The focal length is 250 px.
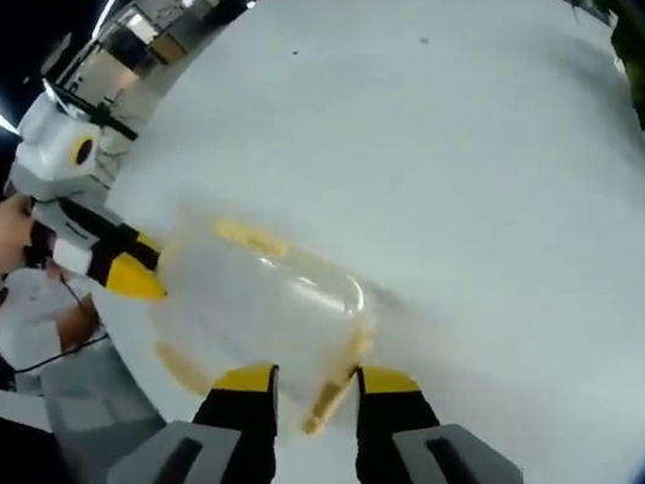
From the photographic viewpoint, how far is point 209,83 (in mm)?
440

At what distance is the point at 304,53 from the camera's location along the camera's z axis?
13.15 inches

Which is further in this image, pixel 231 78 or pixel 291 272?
pixel 231 78

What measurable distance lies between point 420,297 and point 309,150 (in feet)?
0.598

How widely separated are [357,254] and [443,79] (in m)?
0.226

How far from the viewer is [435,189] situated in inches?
7.68

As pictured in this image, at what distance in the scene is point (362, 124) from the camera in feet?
0.798

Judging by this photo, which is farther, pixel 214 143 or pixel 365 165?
pixel 214 143

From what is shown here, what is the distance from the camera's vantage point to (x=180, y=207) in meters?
0.321

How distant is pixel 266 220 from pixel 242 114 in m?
0.198

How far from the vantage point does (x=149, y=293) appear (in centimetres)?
14.7

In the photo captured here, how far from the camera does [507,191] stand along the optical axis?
0.169 m

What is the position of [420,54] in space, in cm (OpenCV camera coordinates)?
(13.0, -24.5, 24.7)

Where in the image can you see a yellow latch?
(332, 394)

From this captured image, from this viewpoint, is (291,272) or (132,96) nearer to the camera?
(291,272)

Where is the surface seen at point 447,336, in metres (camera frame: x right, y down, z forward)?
(0.091, 0.068, 0.159)

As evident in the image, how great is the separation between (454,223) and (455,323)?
0.076 meters

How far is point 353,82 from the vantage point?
0.269 metres
